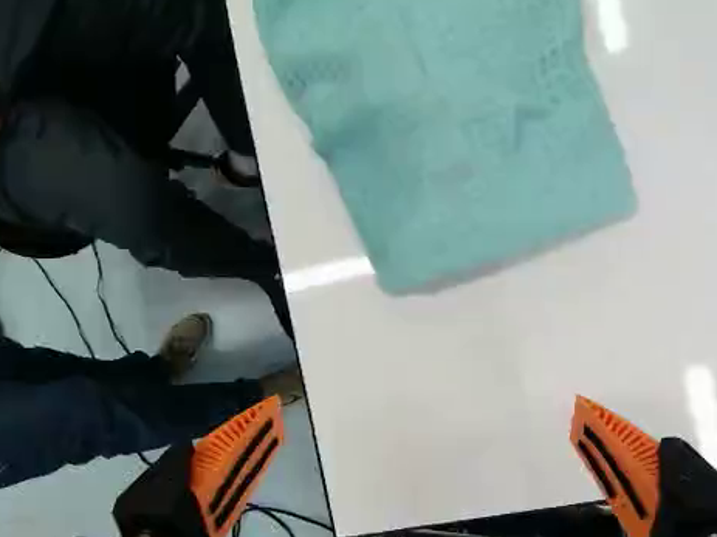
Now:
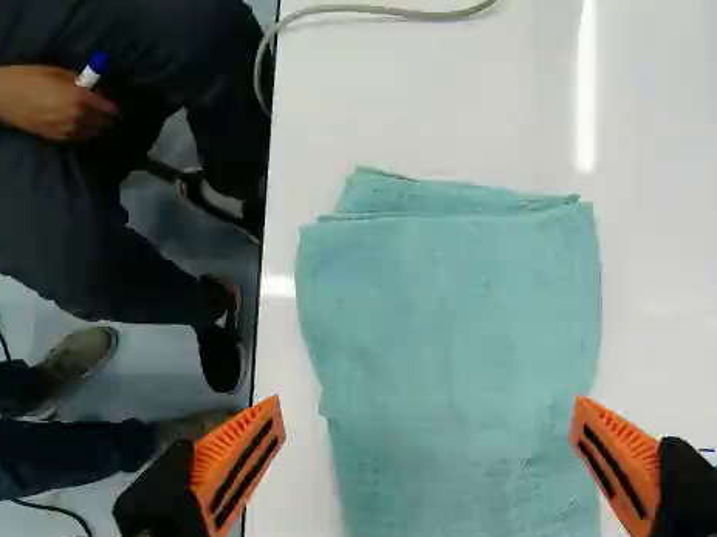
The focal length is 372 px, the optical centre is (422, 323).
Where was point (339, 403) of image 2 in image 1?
[326, 124]
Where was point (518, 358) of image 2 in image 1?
[490, 25]
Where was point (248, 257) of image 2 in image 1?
hidden
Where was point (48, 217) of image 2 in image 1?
[103, 172]
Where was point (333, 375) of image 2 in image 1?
[315, 105]
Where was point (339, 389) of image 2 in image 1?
[324, 115]
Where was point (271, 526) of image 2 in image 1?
[302, 267]
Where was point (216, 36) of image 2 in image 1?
out of view
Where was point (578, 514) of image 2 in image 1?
[598, 163]
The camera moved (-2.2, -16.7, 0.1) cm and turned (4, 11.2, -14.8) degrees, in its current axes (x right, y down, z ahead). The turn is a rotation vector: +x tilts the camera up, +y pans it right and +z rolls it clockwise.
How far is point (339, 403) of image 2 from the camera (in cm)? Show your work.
Match in image 1: (326, 124)
Lens distortion: small
With the camera's turn undone = (326, 124) rotated by (-4, -11.2, 14.8) degrees = (303, 118)
Disparity in y = 118 - 403 = -285 px
Pixels from centre = 118 - 323 = -205 px
Depth = (focal length · move down - pixels from centre · move ahead) / disparity = (372 · (-16.7) - (-205) · 0.1) / (-285) = (-6212.4 - (-20.5)) / (-285) = -6191.9 / (-285) = 21.7 cm
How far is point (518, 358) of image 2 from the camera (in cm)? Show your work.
Match in image 1: (490, 25)
Lens distortion: small
With the camera's turn undone = (490, 25) rotated by (-4, -11.2, 14.8) degrees = (480, 90)
Disparity in y = 90 - 358 = -268 px
Pixels from centre = 90 - 323 = -233 px
Depth = (focal length · move down - pixels from centre · move ahead) / disparity = (372 · (-16.7) - (-233) · 0.1) / (-268) = (-6212.4 - (-23.3)) / (-268) = -6189.1 / (-268) = 23.1 cm
